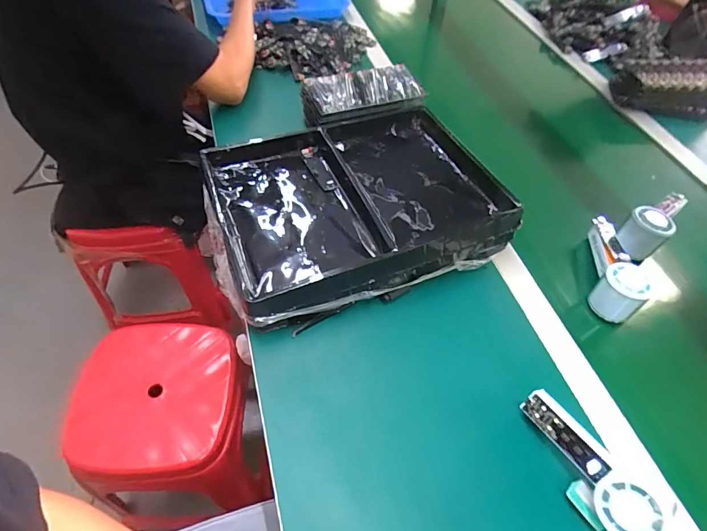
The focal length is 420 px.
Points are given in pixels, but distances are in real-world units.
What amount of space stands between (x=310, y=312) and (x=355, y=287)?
0.199ft

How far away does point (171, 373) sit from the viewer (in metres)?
0.767

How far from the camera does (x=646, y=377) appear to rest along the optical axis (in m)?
1.167

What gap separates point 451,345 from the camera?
0.509 meters

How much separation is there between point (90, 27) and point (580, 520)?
914 millimetres

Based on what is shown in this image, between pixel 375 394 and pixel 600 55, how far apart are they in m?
0.993

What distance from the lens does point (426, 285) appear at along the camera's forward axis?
0.553 m

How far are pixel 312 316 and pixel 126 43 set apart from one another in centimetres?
52.2

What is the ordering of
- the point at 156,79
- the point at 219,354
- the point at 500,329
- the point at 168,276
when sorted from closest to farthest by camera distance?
the point at 500,329
the point at 156,79
the point at 219,354
the point at 168,276

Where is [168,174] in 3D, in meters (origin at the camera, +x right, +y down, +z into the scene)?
(-0.392, -0.193, 0.888)

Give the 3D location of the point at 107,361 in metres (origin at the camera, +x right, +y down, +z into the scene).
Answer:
(-0.460, 0.180, 0.786)

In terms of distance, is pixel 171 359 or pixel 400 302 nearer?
pixel 400 302

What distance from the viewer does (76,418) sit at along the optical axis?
727mm

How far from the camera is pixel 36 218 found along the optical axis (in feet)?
3.093

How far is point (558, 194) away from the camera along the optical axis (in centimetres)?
169.1

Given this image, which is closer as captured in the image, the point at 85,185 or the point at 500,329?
the point at 500,329

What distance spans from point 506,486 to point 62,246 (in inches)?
41.95

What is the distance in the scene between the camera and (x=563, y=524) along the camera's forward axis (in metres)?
0.404

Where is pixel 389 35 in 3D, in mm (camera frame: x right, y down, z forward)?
(135, -864, 1576)

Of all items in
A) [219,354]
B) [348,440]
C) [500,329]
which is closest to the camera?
[348,440]

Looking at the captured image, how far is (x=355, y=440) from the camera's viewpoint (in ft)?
1.468

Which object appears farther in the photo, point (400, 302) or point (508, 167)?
point (508, 167)

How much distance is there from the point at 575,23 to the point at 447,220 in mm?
833
